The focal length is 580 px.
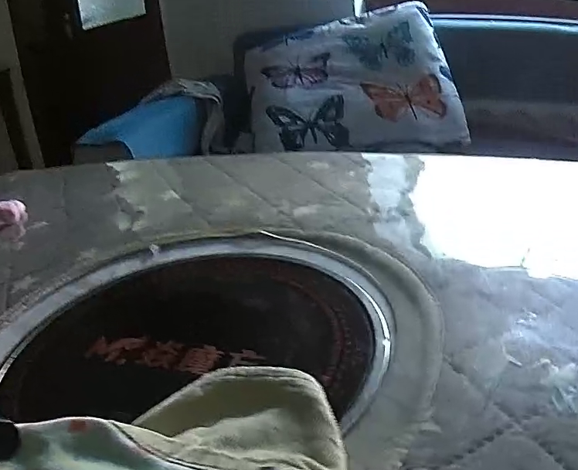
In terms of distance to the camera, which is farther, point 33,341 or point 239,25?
point 239,25

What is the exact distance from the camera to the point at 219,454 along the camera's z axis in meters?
0.211

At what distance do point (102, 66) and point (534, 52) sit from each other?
194.3 centimetres

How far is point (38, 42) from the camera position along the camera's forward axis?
101.73 inches

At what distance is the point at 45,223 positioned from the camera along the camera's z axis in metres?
0.554

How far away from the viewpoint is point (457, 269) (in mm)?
347

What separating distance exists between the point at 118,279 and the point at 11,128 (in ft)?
8.756

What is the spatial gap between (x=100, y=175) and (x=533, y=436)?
1.934ft

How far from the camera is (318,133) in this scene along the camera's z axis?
1589 mm

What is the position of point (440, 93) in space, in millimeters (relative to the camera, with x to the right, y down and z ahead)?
(426, -421, 1595)

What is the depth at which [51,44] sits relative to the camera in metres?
2.652

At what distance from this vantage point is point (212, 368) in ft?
0.972

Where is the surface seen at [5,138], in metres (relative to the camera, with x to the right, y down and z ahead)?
(-1.448, -0.545, 2.687)

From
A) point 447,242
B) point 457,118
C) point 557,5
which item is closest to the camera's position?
point 447,242

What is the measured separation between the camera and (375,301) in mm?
330

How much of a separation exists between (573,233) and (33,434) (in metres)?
0.361

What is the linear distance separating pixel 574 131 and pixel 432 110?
18.74 inches

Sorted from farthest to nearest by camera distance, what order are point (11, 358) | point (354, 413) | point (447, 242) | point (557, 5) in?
point (557, 5) > point (447, 242) > point (11, 358) > point (354, 413)

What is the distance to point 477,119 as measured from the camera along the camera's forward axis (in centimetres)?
173.5

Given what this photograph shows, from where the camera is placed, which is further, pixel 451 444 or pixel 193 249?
pixel 193 249

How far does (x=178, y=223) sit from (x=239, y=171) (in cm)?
13.0

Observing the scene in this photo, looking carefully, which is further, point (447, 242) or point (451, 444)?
point (447, 242)

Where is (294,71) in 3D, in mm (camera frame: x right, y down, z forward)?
(11, -495, 1691)
